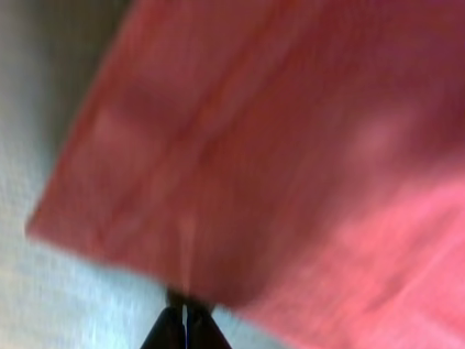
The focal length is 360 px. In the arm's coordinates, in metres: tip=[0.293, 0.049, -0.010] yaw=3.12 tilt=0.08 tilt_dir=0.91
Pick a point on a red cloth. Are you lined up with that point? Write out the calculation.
Red cloth: at (294, 174)
Where the gripper would land: (182, 316)
Gap right in the picture ≈ 0.022 m
Gap up in the picture ≈ 0.045 m
Picture right, in the arm's axes = (cos(yaw), sin(yaw)) = (cos(3.12), sin(3.12)) = (-1.000, 0.022)
Picture up, in the arm's axes = (-sin(yaw), cos(yaw)) = (-0.022, -1.000)
Move = gap right · picture right + gap up · picture up = 0.022 · (-1.000, 0.022) + 0.045 · (-0.022, -1.000) = (-0.023, -0.045) m
New position = tip + move = (0.293, 0.049) + (-0.023, -0.045) = (0.270, 0.004) m
Distance to move = √((-0.023)² + (-0.045)²) = 0.051 m
Lined up (within 0.02 m)? 0.051 ≥ 0.02, so no
